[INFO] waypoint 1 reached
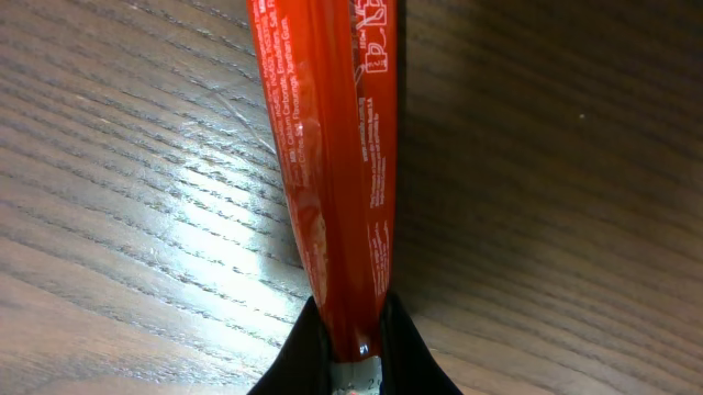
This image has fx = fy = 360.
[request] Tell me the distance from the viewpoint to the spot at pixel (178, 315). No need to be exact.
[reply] approx. 10 cm
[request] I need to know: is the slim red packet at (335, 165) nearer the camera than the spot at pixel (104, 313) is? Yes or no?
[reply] yes
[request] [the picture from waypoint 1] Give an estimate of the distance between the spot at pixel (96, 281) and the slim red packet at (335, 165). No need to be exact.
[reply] approx. 8 cm
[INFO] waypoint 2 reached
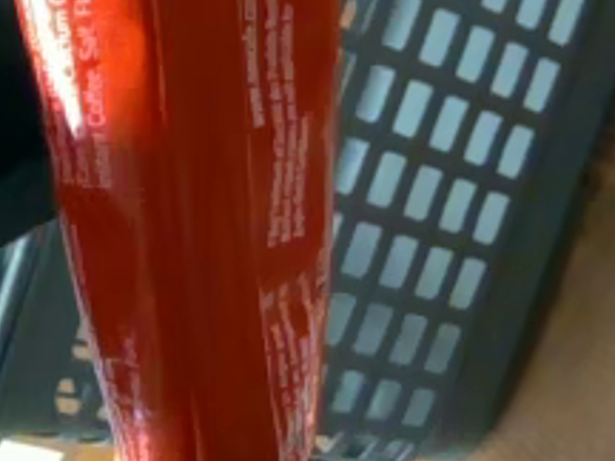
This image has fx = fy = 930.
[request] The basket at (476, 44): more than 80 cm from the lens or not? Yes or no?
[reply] no
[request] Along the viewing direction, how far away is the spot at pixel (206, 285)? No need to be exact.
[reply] approx. 7 cm
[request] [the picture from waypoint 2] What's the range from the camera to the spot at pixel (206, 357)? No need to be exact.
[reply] approx. 7 cm
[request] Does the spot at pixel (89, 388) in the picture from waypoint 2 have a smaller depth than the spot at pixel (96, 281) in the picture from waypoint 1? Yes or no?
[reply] no
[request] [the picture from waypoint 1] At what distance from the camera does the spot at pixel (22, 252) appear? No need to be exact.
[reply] approx. 9 cm
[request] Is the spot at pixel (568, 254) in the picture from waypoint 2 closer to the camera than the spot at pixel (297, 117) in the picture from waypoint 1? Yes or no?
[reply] no
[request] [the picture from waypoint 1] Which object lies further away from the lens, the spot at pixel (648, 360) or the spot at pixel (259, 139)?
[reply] the spot at pixel (648, 360)
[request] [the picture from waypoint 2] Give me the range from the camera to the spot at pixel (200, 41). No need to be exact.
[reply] approx. 6 cm
